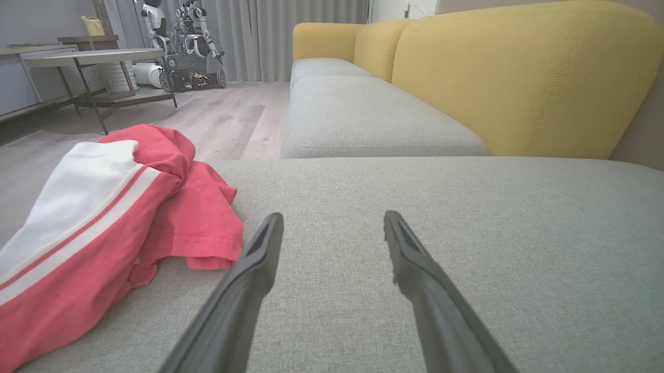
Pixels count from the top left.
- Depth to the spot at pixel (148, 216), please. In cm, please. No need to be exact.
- It's roughly 21 centimetres from the lens.
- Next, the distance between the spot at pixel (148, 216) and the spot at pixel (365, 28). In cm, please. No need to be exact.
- Looks like 248 centimetres.
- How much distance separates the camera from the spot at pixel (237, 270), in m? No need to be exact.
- It's about 0.07 metres away.
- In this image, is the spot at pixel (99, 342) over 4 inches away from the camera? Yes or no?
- Yes
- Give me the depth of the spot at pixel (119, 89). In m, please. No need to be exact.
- The spot at pixel (119, 89) sits about 2.57 metres away.
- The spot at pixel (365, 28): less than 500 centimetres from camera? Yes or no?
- Yes
